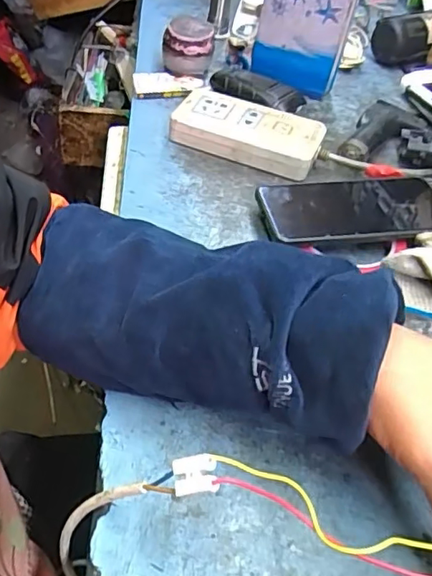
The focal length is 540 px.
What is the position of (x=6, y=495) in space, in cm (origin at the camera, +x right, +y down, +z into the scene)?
(-15.4, 15.2, 38.3)

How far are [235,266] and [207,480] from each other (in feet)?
0.380

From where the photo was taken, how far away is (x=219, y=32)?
752mm

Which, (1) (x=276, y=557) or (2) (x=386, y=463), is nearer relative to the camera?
(1) (x=276, y=557)

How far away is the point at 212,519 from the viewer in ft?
1.040

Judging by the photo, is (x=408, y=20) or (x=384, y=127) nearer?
(x=384, y=127)

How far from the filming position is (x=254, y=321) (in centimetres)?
29.4

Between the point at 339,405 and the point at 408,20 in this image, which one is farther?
the point at 408,20

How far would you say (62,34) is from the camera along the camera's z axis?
76.07 inches

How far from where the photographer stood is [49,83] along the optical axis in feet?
6.466

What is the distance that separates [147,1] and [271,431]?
2.509ft

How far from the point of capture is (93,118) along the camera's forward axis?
29.62 inches

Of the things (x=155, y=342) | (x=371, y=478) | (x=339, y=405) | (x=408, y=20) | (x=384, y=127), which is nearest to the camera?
(x=339, y=405)

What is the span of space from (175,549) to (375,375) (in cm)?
14.5

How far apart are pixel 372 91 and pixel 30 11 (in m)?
1.679

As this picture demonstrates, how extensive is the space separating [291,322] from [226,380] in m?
0.052

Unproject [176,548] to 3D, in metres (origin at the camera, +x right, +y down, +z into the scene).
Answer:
(-0.023, 0.143, 0.303)

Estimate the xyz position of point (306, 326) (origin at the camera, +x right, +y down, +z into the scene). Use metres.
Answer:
(0.046, 0.019, 0.290)

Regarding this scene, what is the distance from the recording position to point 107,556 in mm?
292

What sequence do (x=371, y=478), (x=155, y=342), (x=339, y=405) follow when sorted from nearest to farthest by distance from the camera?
(x=339, y=405) → (x=155, y=342) → (x=371, y=478)

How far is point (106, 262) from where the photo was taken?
1.070 feet

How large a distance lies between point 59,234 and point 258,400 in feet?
0.534

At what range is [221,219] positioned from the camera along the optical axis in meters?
0.496
